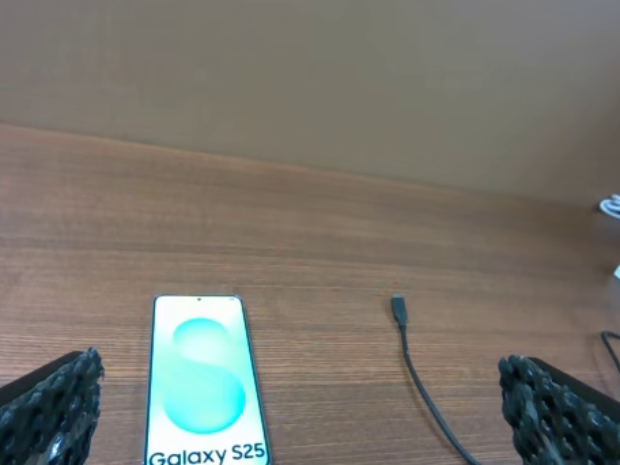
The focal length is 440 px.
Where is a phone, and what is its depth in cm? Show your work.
Position in the image: (204, 422)
Edges: (150, 380), (256, 380)
Size in pixels = 256 - 150 = 106 px
Real size: about 6.7 cm
Distance from the camera = focal length * real size / size in pixels = 440 * 6.7 / 106 = 27.8 cm
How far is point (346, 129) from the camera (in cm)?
63.6
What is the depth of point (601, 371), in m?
0.411
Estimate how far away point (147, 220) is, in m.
0.436
